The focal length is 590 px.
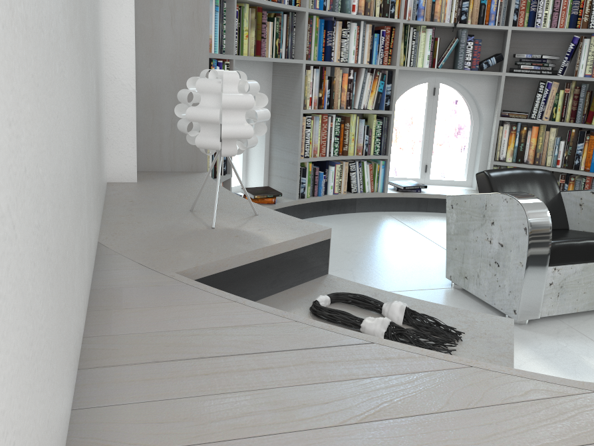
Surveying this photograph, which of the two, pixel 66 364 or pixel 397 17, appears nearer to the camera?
pixel 66 364

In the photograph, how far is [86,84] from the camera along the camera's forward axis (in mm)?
1446

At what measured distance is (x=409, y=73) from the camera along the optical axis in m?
5.38

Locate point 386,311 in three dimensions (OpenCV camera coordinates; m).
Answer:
(0.27, 0.27, 1.78)

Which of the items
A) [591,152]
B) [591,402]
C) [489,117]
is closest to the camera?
[591,402]

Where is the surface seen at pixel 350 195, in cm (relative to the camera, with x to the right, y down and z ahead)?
(47, -24, 515)

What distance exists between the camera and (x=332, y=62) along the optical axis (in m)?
4.71

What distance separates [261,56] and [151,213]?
7.91ft

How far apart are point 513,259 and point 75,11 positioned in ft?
8.18

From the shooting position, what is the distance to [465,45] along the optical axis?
197 inches

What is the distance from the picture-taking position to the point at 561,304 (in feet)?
10.2

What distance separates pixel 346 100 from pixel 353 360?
13.1 feet

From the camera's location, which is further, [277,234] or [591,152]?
[591,152]

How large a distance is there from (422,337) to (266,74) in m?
3.49

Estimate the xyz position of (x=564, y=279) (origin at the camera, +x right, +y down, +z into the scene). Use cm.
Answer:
(141, 30, 307)

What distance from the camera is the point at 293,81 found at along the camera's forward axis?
4.63m

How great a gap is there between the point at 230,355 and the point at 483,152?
486cm

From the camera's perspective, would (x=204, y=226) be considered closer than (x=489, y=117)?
Yes

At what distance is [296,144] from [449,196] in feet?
5.16

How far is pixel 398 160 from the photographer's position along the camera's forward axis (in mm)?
31700

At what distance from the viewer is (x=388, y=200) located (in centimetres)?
530

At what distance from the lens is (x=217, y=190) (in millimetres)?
2045

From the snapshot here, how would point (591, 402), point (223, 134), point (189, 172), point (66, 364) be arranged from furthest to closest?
point (189, 172) > point (223, 134) > point (591, 402) > point (66, 364)
